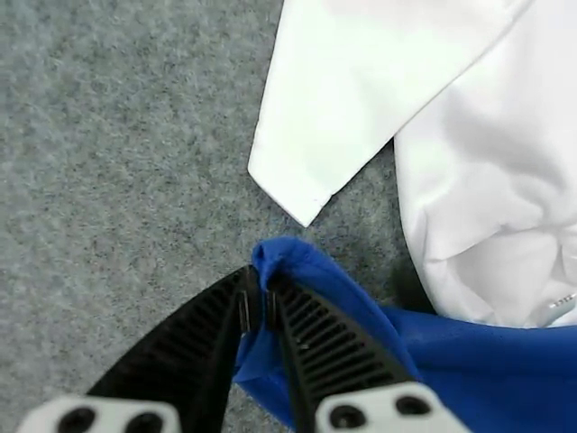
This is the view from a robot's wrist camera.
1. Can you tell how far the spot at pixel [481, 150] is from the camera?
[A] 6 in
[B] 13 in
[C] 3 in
[A] 6 in
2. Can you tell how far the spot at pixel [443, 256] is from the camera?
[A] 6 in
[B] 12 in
[A] 6 in
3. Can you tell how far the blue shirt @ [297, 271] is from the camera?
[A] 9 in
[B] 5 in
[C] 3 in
[B] 5 in
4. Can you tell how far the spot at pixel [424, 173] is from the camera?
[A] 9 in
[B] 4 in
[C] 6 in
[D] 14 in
[C] 6 in
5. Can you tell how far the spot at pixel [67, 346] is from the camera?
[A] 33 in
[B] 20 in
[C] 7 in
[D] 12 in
[C] 7 in
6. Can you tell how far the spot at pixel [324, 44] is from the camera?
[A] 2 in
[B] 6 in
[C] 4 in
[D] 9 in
[B] 6 in
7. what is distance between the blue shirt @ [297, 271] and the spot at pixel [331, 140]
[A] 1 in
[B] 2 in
[B] 2 in
